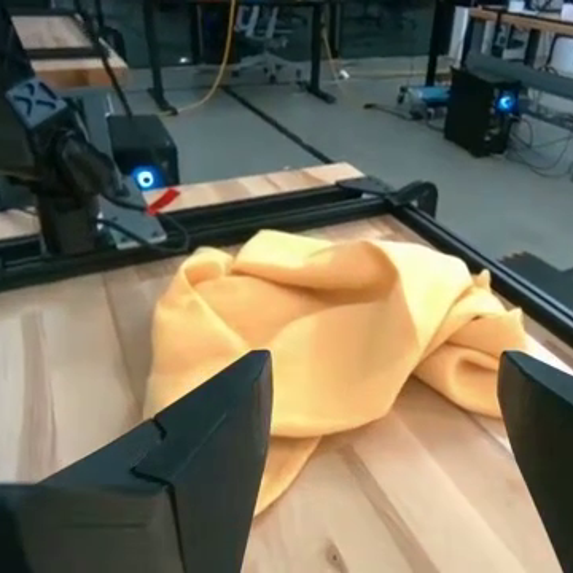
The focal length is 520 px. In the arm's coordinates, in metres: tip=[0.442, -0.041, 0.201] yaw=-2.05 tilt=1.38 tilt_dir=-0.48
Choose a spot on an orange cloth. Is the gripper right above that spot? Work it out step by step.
Orange cloth: pixel (370, 312)
Going straight down, the gripper lands: below the image
Error right in the image ≈ 0.010 m
Error up in the image ≈ 0.261 m
Image right, in the arm's axes = (cos(yaw), sin(yaw)) = (cos(-2.05), sin(-2.05)) = (-0.461, -0.887)
Image up, in the arm's axes = (-sin(yaw), cos(yaw)) = (0.887, -0.461)
Move = error right · image right + error up · image up = 0.010 · (-0.461, -0.887) + 0.261 · (0.887, -0.461) = (0.227, -0.129) m
Goal = tip + move = (0.442, -0.041) + (0.227, -0.129) = (0.669, -0.170) m
Length of the move = √(0.227² + (-0.129)²) = 0.261 m
Lined up (within 0.02 m)? 0.261 ≥ 0.02, so no
